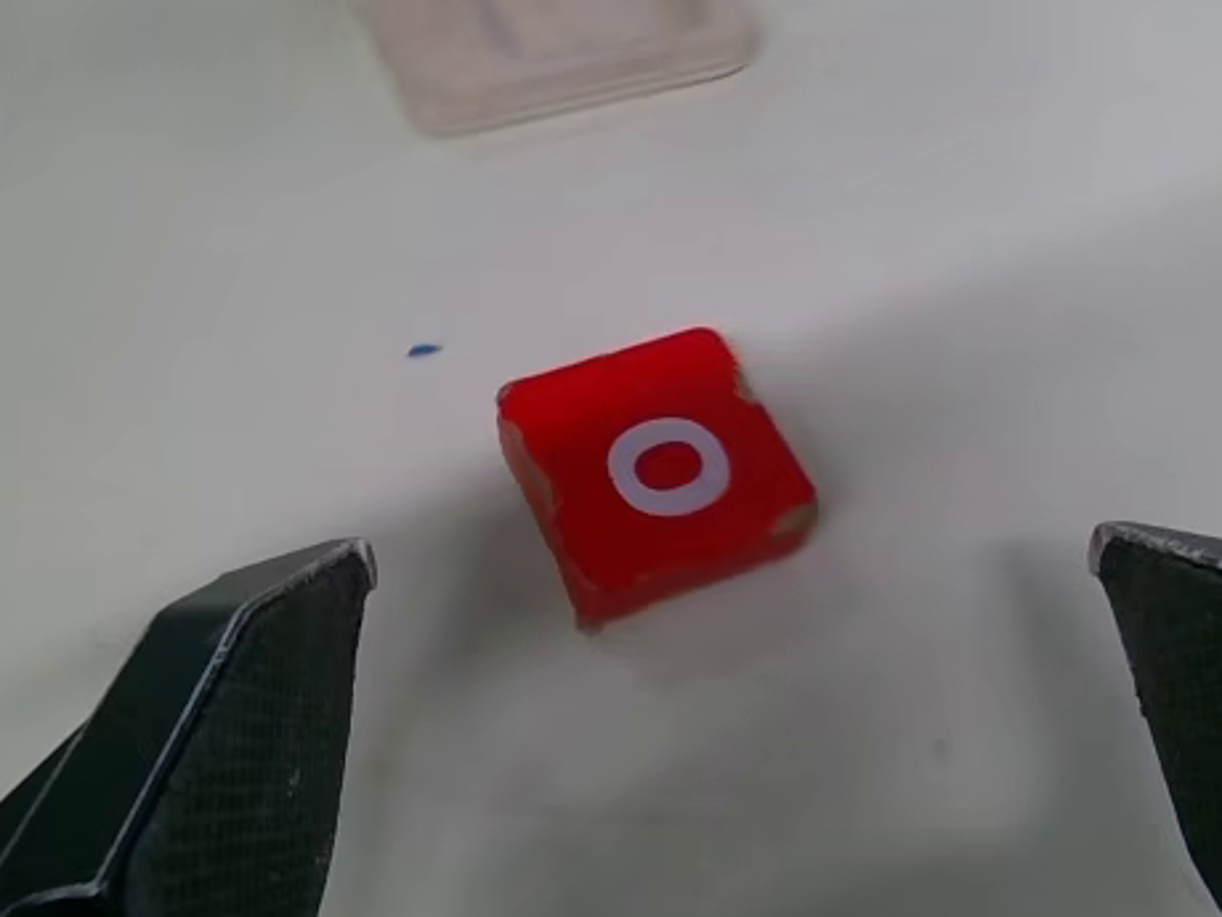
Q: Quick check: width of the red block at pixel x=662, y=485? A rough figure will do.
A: 3 centimeters
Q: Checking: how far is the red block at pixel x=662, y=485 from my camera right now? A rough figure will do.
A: 12 centimeters
